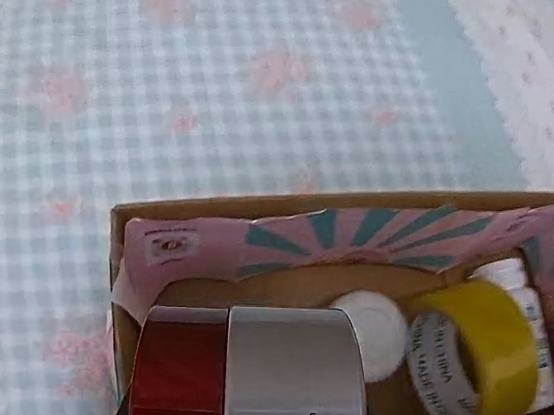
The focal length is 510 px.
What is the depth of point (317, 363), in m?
0.090
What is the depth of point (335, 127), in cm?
35.8
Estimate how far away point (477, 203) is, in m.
0.263
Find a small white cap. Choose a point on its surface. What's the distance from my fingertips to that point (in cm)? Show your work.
Where the fingertips would meet: at (246, 402), depth ≈ 13.1 cm
Small white cap: at (376, 316), depth ≈ 28.3 cm
Ahead = object depth − fingertip depth = 28.3 − 13.1 = 15.2 cm
Right of the fingertips ≈ 7.4 cm
Down from the fingertips ≈ -0.8 cm
Total distance = √(ahead² + right² + down²) = √(15.2² + 7.4² + (-0.8)²) = 16.9 cm
